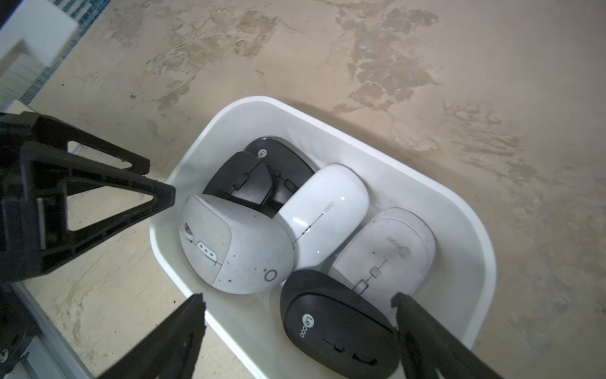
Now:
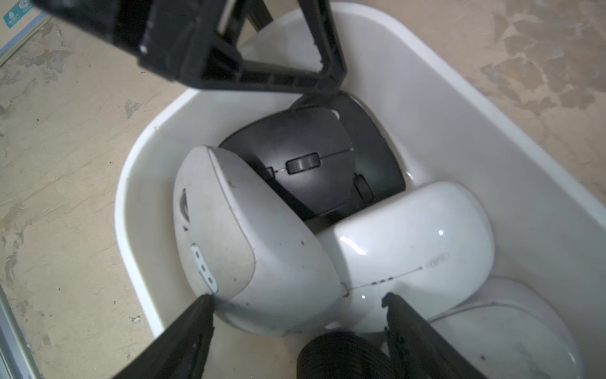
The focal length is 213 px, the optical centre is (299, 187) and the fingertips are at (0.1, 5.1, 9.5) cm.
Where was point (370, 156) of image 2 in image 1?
[289, 167]
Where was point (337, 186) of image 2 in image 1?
[264, 185]
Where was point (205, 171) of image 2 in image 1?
[194, 204]
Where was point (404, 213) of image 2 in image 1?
[307, 189]
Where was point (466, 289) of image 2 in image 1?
[353, 218]
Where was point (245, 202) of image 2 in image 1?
[217, 206]
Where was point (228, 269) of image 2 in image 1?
[218, 241]
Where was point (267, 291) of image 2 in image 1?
[241, 242]
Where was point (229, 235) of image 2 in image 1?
[213, 223]
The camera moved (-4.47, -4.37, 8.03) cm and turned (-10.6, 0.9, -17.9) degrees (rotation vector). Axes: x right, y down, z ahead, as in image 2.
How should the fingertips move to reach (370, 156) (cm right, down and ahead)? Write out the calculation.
In image 1: (289, 167)
Lens distortion: small
Without the rotation = (289, 167) rotated by (10.6, -0.9, 17.9) degrees = (298, 124)
Shift in x = 298 − 370 = -72 px
Pixels from centre = 298 − 299 = -1 px
Depth = (focal length × move right − pixels from centre × move ahead) / shift = (213 × (-4.47) − (-1) × 8.03) / (-72) = (-952.11 − (-8.03)) / (-72) = -944.08 / (-72) = 13.1 cm
Right of the camera = (x − centre x) × depth / focal length = (370 − 299) × 13.1 / 213 = 4.4 cm
Down from the camera = (y − centre y) × depth / focal length = (156 − 187) × 13.1 / 213 = -1.9 cm
From the fingertips = (right, down, depth) − fingertips = (4.4, -1.9, 13.1) − (0.1, 5.1, 9.5) = (4.3, -7.0, 3.6) cm
Between the fingers? no
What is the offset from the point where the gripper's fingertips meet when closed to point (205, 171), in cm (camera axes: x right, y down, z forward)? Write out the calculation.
In image 1: (194, 204)
Lens distortion: small, but non-square pixels can throw off triangulation
Estimated depth ≈ 9.8 cm
Right of the camera = (x − centre x) × depth / focal length = (205 − 299) × 9.8 / 213 = -4.3 cm
Down from the camera = (y − centre y) × depth / focal length = (171 − 187) × 9.8 / 213 = -0.7 cm
From the fingertips = (right, down, depth) − fingertips = (-4.3, -0.7, 9.8) − (0.1, 5.1, 9.5) = (-4.4, -5.8, 0.3) cm
Between the fingers? no
